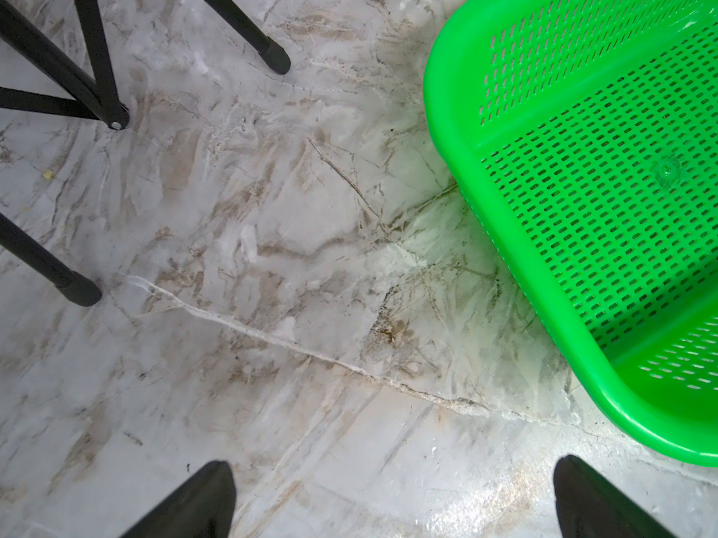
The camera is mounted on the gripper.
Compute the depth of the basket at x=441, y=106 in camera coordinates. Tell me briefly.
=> Approximately 171 mm.
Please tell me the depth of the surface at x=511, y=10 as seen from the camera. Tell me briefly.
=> Around 185 mm.
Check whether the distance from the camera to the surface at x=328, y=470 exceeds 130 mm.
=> Yes.
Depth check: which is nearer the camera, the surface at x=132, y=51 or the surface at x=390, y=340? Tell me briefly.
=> Closer: the surface at x=390, y=340
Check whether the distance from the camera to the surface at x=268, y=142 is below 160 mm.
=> No.
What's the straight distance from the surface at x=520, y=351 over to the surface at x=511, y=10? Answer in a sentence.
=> I get 205 mm.
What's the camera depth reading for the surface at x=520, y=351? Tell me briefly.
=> Depth: 236 mm.
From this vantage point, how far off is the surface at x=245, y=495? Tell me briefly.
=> Approximately 237 mm.
